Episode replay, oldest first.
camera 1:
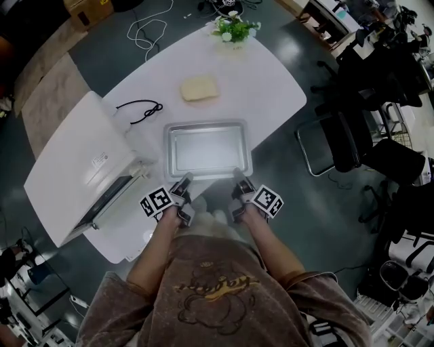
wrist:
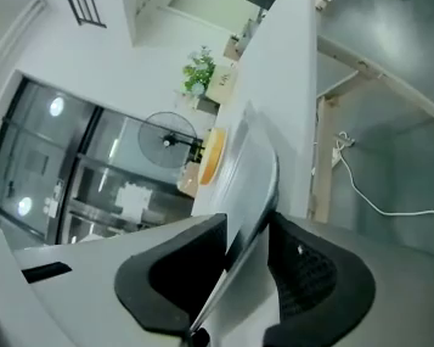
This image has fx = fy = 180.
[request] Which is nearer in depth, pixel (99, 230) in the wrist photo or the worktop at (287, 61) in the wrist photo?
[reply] The worktop at (287, 61) in the wrist photo is closer.
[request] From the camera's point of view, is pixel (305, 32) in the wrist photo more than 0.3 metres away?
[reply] Nope.
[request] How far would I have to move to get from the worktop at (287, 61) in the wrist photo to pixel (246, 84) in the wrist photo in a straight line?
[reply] Straight line: 0.19 metres.
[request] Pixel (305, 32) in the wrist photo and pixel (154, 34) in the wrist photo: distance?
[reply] About 3.68 metres.
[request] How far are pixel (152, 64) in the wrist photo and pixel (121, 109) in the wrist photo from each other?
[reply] It comes to 0.94 metres.
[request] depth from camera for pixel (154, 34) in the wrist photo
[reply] Roughly 2.72 metres.
